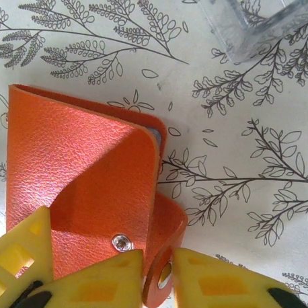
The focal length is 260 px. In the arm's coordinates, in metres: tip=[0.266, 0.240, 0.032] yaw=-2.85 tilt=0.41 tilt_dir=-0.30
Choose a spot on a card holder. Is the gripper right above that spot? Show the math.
Card holder: pixel (86, 168)
Going straight down, the gripper lands at: (158, 261)
Error right in the image ≈ -0.029 m
Error up in the image ≈ 0.032 m
Image right, in the arm's axes = (cos(yaw), sin(yaw)) = (cos(-2.85), sin(-2.85)) = (-0.958, -0.287)
Image up, in the arm's axes = (-sin(yaw), cos(yaw)) = (0.287, -0.958)
Move = error right × image right + error up × image up = -0.029 × (-0.958, -0.287) + 0.032 × (0.287, -0.958) = (0.037, -0.022) m
New position = tip + move = (0.266, 0.240) + (0.037, -0.022) = (0.303, 0.218) m
Length of the move = √(0.037² + (-0.022)²) = 0.043 m
Lined up (within 0.02 m)? 0.043 ≥ 0.02, so no
